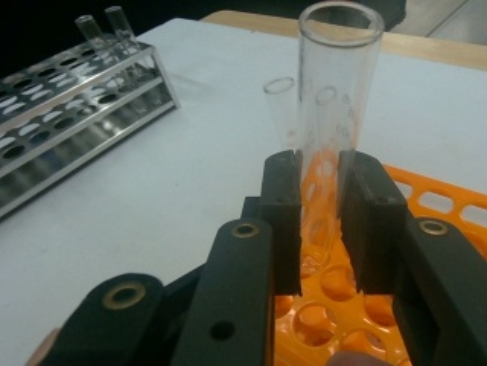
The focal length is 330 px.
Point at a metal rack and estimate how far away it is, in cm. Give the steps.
Location: (54, 113)
Edge pixels: (21, 72), (79, 166)
Apparent size = √((79 − 21)² + (166 − 72)²) = 110 px
True size ≈ 11.0 cm
Depth = focal length × true size / apparent size = 330 × 11.0 / 110 = 33.0 cm
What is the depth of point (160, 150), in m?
0.331
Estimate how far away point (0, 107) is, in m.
0.283
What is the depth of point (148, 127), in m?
0.362
